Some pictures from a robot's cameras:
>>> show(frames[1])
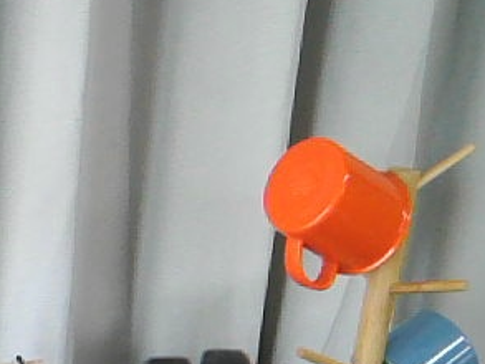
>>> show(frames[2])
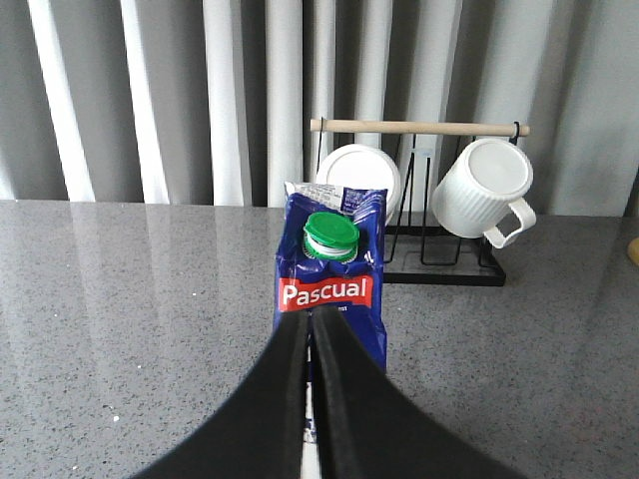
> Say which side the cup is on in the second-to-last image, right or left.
Right.
